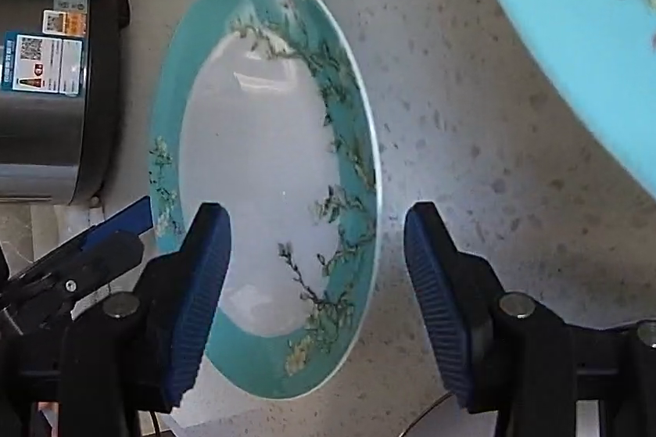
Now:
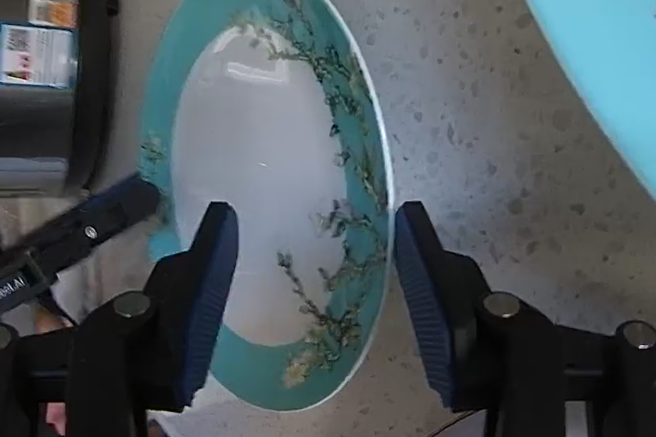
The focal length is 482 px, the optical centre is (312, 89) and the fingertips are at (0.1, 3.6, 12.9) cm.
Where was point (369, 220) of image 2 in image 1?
[360, 201]
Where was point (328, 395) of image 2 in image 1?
[325, 380]
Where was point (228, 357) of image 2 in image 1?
[231, 350]
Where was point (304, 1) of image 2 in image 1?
[299, 3]
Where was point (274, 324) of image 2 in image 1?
[276, 313]
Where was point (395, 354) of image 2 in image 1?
[390, 338]
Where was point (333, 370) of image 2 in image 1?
[330, 353]
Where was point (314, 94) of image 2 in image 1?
[310, 89]
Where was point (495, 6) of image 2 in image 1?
out of view
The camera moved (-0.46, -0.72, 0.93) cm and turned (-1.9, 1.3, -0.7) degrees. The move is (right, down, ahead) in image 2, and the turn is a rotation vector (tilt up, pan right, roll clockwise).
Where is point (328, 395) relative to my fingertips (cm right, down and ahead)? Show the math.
Same point in image 1: (325, 380)
Lens distortion: too large to triangulate
Depth ≈ 13.2 cm
Right of the camera ≈ 0.5 cm
Down from the camera ≈ 9.9 cm
Offset = (right, down, depth) - fingertips = (0.5, 9.9, 13.2) - (0.1, 3.6, 12.9) = (0.4, 6.3, 0.3) cm
Would closing now pinch that exact spot? no
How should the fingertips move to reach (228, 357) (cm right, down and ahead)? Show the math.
Same point in image 1: (231, 350)
Lens distortion: too large to triangulate
Depth ≈ 18.8 cm
Right of the camera ≈ -3.7 cm
Down from the camera ≈ 11.9 cm
Offset = (right, down, depth) - fingertips = (-3.7, 11.9, 18.8) - (0.1, 3.6, 12.9) = (-3.8, 8.3, 5.9) cm
Would closing now pinch that exact spot? no
